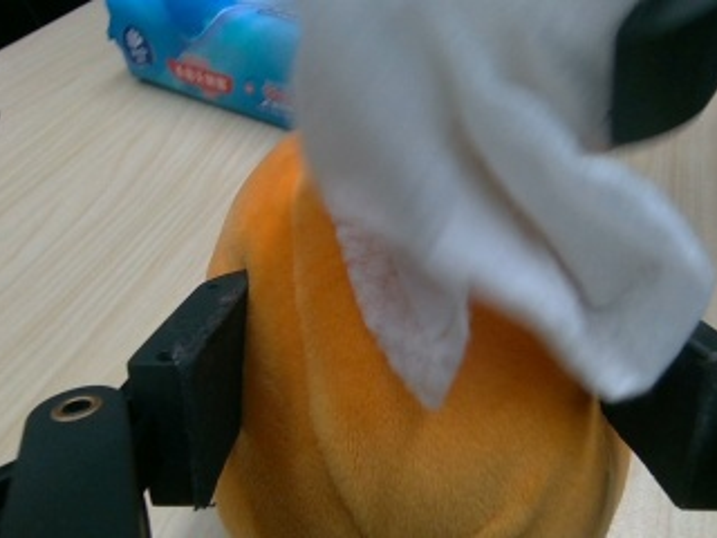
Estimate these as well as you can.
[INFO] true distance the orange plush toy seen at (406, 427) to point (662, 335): 0.039 meters
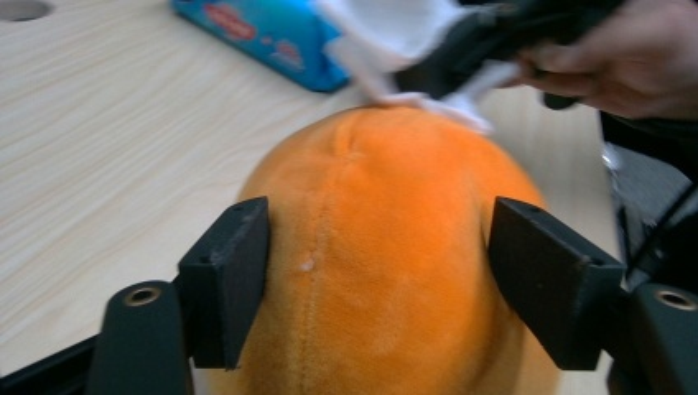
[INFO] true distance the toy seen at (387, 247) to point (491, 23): 0.096 meters
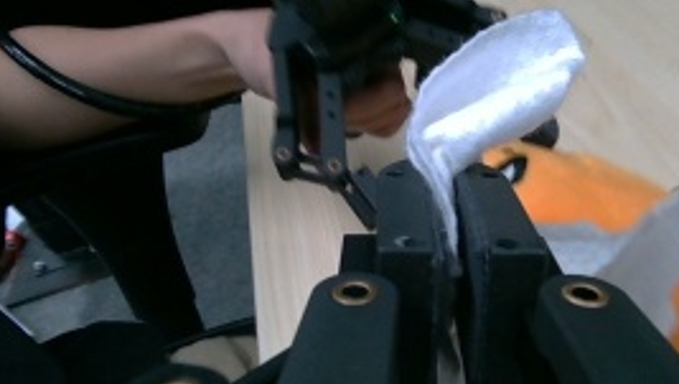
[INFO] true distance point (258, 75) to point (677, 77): 0.288 meters
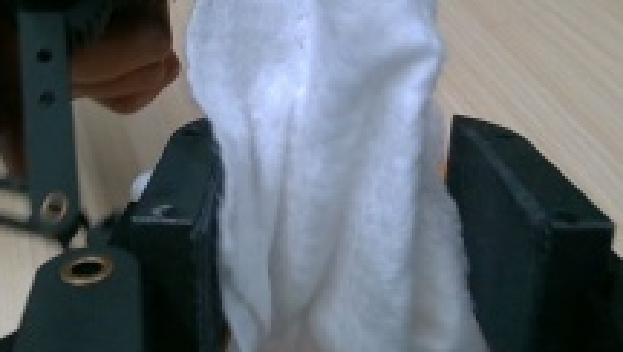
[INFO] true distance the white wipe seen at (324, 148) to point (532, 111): 0.266 meters
